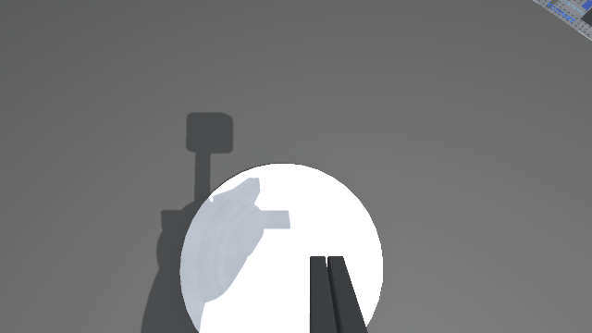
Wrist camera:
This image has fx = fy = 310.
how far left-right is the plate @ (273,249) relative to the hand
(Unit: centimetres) 4.3 cm to the left, approximately.
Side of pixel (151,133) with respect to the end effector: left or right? Going by the photo, left.
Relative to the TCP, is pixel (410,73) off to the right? yes
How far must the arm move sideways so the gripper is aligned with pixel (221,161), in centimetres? Best guess: 11.9 cm to the left.
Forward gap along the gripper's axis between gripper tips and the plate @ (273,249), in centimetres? 23.7 cm from the fingertips.
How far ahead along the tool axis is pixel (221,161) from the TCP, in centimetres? 31.2 cm from the fingertips.
